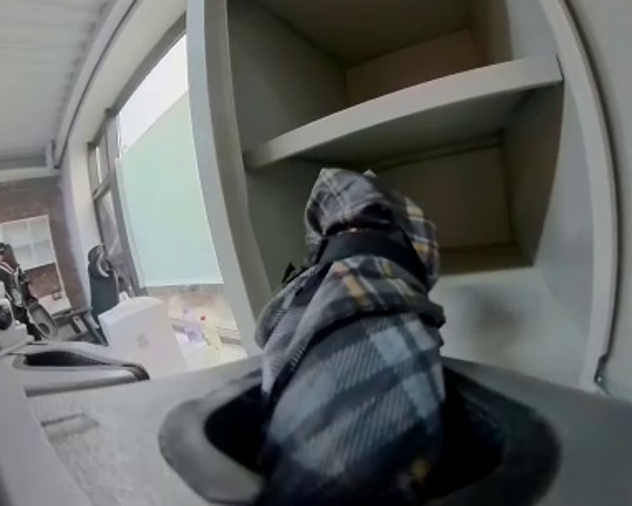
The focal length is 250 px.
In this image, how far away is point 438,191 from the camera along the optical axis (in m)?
0.477

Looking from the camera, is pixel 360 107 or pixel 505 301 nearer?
pixel 360 107

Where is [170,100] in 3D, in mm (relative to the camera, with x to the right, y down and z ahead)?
(-1080, -1060, 1516)

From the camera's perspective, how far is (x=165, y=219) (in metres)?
1.843

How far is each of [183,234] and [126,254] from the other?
117.0cm

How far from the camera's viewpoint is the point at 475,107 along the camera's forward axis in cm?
16.2

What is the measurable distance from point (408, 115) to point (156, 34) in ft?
7.690

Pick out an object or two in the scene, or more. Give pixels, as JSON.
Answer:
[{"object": "umbrella", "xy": [355, 329]}]

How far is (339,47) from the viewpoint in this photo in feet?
1.328

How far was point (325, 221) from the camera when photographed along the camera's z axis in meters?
0.126

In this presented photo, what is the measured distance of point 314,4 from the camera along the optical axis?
0.261m

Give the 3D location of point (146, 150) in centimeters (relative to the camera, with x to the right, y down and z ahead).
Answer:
(-142.5, -81.5, 181.7)

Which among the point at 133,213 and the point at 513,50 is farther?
the point at 133,213

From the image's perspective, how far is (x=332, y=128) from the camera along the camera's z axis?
0.652 feet

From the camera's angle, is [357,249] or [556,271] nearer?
[357,249]

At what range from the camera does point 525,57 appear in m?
0.146

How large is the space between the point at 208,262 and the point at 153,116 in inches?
49.83

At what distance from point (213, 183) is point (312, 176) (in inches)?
7.28
